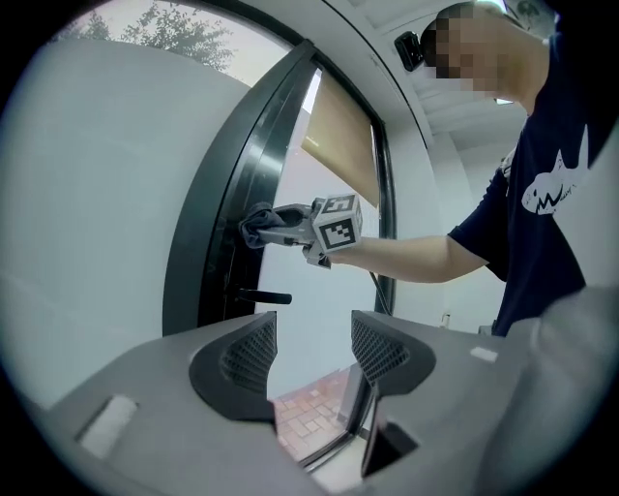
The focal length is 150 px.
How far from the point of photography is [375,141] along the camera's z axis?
37.50 inches

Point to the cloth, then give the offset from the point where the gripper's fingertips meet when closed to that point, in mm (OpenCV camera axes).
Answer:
(256, 224), offset (-106, -93, 144)

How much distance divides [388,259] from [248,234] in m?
0.273

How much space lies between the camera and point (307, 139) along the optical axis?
453 mm

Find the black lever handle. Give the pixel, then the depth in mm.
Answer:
[262,298], 270 mm

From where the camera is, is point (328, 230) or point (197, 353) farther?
point (328, 230)

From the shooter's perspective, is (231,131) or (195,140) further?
(231,131)

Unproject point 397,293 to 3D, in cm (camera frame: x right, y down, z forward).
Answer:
(51.3, 27.7, 76.8)

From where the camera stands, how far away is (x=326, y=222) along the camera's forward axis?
20.9cm

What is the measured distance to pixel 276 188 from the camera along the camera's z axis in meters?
0.368

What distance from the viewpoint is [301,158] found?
446 millimetres

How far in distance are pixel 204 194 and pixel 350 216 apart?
0.250 meters

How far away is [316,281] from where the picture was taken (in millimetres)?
467

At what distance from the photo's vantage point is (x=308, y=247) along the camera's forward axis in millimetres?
271

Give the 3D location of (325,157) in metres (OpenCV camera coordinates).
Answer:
(0.056, -0.345, 0.515)

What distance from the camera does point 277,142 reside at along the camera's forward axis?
1.171 ft

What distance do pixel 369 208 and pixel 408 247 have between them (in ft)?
1.754

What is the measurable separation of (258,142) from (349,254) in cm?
33.7

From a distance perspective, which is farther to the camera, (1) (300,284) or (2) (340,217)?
(1) (300,284)
